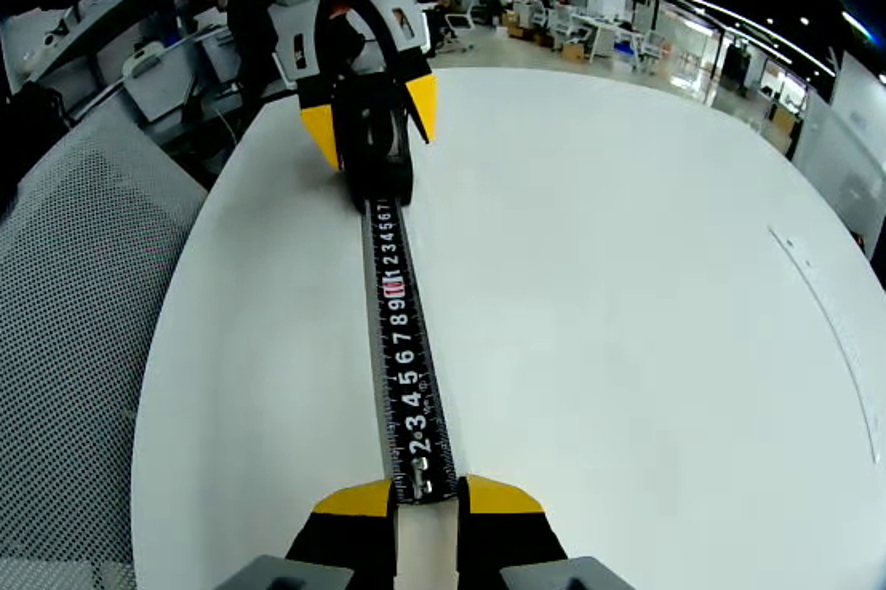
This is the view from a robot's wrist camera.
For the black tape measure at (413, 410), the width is 0.023 metres.
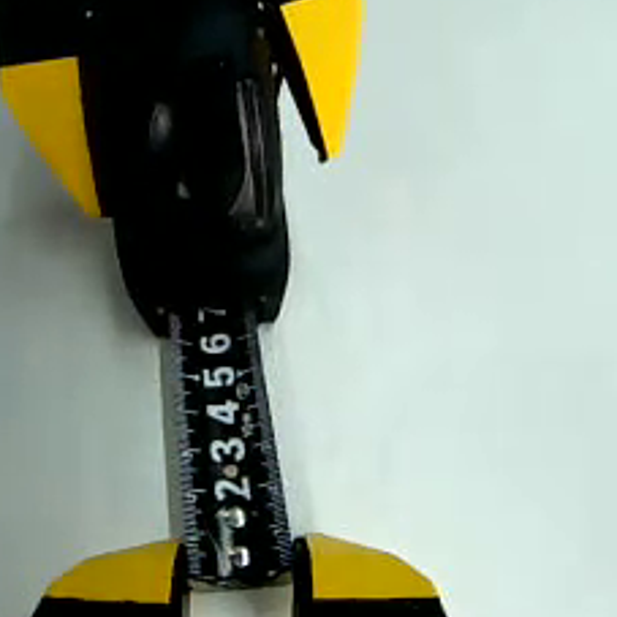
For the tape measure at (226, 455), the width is 0.023 metres.
